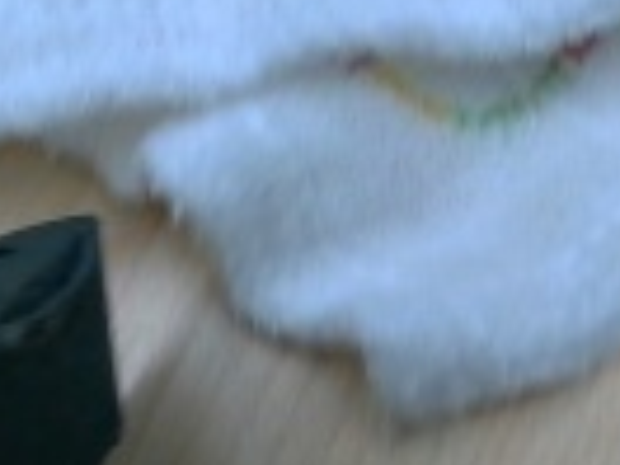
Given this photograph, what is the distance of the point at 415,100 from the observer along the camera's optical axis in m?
0.109

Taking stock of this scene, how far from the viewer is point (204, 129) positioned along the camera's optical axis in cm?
10.5

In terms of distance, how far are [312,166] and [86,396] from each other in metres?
0.035

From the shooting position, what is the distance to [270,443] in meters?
0.102

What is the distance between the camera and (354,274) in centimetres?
10.6

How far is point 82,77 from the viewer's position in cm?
10.6

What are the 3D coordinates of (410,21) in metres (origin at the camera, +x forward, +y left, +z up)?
(0.104, -0.010, 0.021)

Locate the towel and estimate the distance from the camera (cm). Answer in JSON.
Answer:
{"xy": [453, 279], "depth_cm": 10.4}

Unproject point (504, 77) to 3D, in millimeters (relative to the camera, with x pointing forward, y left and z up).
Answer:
(110, -21, 17)

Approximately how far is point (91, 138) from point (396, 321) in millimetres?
38

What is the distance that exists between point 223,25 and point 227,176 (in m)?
0.015

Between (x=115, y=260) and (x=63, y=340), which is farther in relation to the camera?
(x=115, y=260)

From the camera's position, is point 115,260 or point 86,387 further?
point 115,260

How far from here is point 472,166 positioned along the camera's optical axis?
10.9cm

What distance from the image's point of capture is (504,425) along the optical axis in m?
0.101

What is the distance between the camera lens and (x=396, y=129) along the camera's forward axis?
10.9 centimetres
